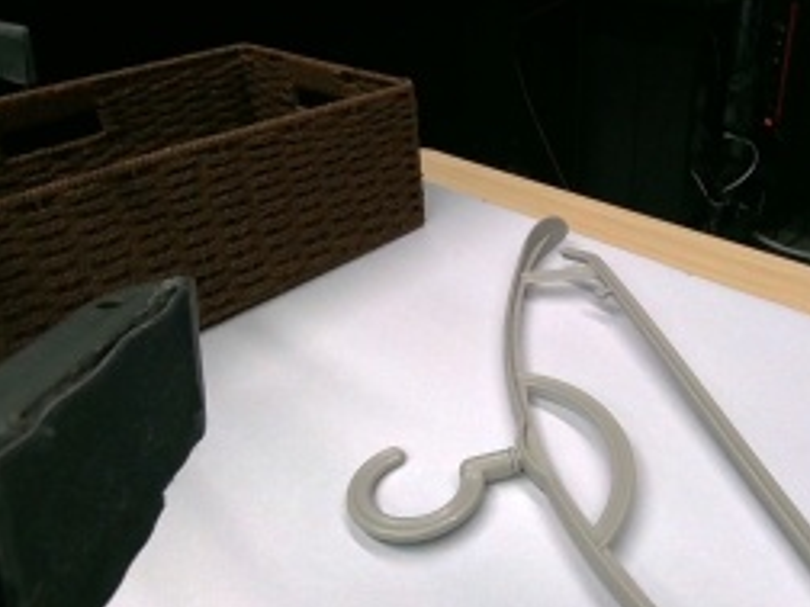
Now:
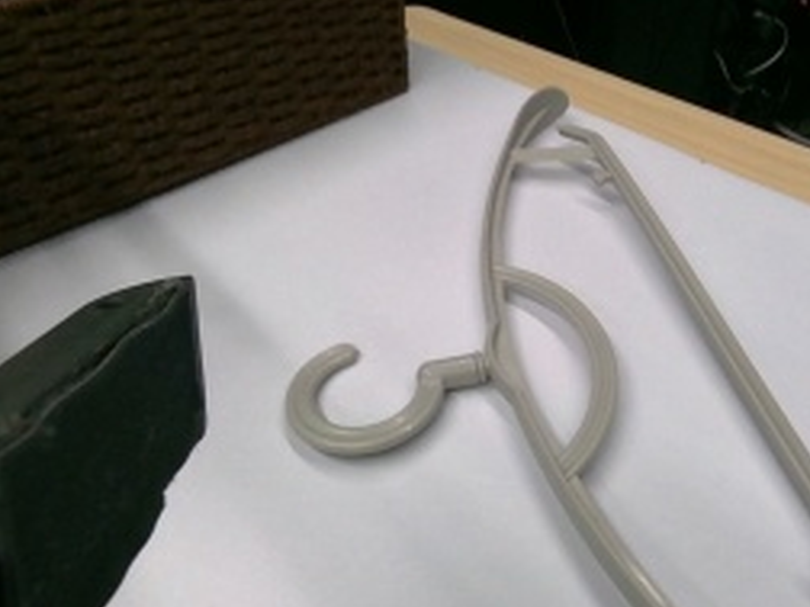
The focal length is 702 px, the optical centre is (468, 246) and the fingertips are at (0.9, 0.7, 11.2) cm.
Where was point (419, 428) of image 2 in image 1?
[465, 516]
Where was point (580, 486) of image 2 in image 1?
[610, 555]
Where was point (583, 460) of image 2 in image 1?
[611, 535]
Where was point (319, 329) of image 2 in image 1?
[370, 435]
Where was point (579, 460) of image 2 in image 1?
[607, 535]
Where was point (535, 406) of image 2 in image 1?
[564, 491]
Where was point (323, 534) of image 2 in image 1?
out of view
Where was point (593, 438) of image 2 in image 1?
[617, 517]
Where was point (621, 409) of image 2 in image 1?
[640, 494]
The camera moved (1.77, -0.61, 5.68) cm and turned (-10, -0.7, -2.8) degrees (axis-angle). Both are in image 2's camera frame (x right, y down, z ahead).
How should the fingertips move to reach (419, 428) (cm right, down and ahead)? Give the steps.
Same point in image 1: (465, 516)
Lens distortion: small
With the camera's turn undone = (465, 516) rotated by (10, 0.7, 2.8) degrees = (464, 383)
Disparity in x = 464 - 419 = 45 px
Pixels from centre = 464 - 468 = -4 px
Depth = (focal length * move right - pixels from centre * move ahead) / disparity = (702 * 1.77 - (-4) * 5.68) / 45 = (1242.54 - (-22.72)) / 45 = 1265.26 / 45 = 28.1 cm
Right of the camera = (x - centre x) * depth / focal length = (419 - 468) * 28.1 / 702 = -2.0 cm
Down from the camera = (y - centre y) * depth / focal length = (428 - 246) * 28.1 / 702 = 7.3 cm
Offset = (right, down, depth) - fingertips = (-2.0, 7.3, 28.1) - (0.9, 0.7, 11.2) = (-2.9, 6.6, 16.9) cm
Between the fingers? no
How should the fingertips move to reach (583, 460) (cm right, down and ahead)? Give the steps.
Same point in image 1: (611, 535)
Lens distortion: small
With the camera's turn undone = (611, 535) rotated by (10, 0.7, 2.8) degrees = (601, 407)
Disparity in y = 407 - 460 = -53 px
Pixels from centre = 407 - 246 = 161 px
Depth = (focal length * move down - pixels from centre * move ahead) / disparity = (702 * (-0.61) - 161 * 5.68) / (-53) = (-428.22 - 914.48) / (-53) = -1342.7 / (-53) = 25.3 cm
Right of the camera = (x - centre x) * depth / focal length = (583 - 468) * 25.3 / 702 = 4.1 cm
Down from the camera = (y - centre y) * depth / focal length = (460 - 246) * 25.3 / 702 = 7.7 cm
Offset = (right, down, depth) - fingertips = (4.1, 7.7, 25.3) - (0.9, 0.7, 11.2) = (3.2, 7.0, 14.1) cm
Between the fingers? no
